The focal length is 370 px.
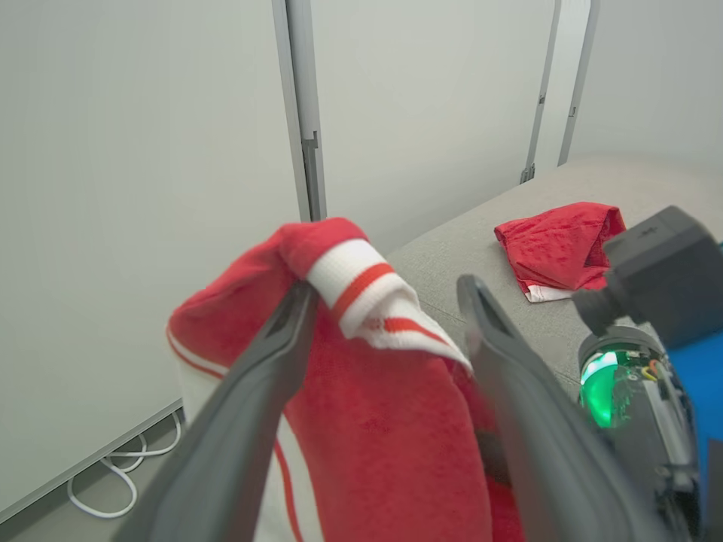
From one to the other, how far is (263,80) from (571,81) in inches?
45.33

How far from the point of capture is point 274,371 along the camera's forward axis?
78 mm

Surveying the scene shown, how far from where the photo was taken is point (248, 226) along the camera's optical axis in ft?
2.34

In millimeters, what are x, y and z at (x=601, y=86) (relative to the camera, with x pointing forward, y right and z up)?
(1156, 826, 637)

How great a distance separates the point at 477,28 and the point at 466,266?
0.78 metres

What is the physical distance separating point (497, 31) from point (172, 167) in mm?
968

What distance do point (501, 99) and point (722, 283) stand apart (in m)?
1.27

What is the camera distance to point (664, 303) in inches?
3.68

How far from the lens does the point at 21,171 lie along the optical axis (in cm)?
46.4

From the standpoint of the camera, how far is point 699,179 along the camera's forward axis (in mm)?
829

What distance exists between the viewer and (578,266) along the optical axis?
1.383 ft

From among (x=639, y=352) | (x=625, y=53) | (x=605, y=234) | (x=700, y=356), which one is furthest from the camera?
(x=625, y=53)

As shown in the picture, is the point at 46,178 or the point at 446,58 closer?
the point at 46,178

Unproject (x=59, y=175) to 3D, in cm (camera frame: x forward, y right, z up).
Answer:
(49.2, -38.4, 12.3)

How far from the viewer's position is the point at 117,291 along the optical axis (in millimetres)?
590

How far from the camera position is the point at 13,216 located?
474 millimetres

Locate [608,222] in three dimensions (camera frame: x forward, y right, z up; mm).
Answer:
(425, 308, 60)

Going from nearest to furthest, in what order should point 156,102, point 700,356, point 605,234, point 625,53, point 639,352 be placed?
point 700,356, point 639,352, point 605,234, point 156,102, point 625,53

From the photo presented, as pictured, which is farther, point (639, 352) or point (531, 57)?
point (531, 57)

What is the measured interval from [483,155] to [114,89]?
1.05 meters

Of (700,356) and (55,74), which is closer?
(700,356)

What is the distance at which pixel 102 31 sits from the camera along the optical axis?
46.5 centimetres

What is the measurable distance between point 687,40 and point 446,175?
2.604 ft
